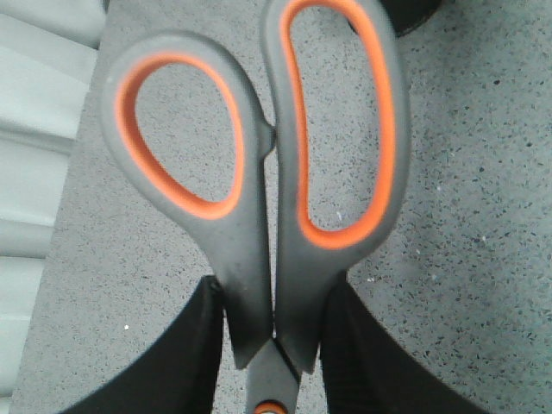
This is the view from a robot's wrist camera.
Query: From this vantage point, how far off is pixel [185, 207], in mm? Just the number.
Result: 104
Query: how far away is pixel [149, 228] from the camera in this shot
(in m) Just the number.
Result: 0.433
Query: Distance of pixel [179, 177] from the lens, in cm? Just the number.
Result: 42.9
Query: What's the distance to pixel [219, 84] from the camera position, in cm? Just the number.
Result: 9.9
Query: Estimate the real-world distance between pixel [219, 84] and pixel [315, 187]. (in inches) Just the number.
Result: 9.6
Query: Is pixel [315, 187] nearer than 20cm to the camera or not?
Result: No
